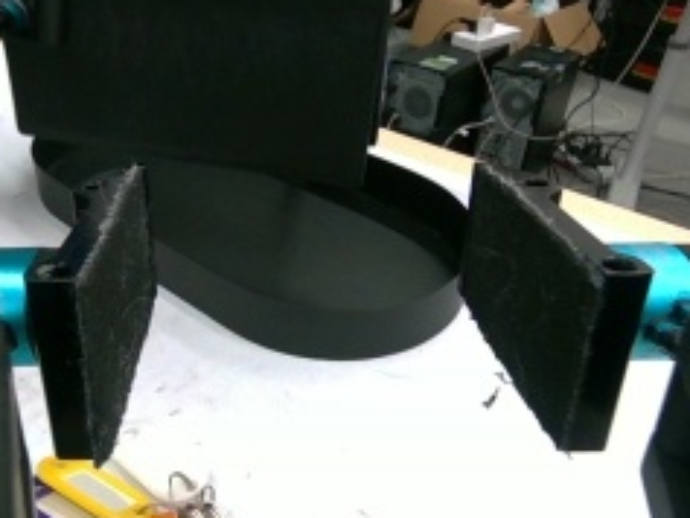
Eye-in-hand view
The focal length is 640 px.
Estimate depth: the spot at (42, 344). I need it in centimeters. 7.4 cm
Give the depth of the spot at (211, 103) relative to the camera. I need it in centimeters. 30.4 cm
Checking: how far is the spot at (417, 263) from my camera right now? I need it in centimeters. 36.2 cm
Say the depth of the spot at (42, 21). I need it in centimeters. 28.2 cm
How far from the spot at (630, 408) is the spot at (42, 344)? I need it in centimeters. 27.2 cm
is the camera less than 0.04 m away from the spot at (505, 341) No
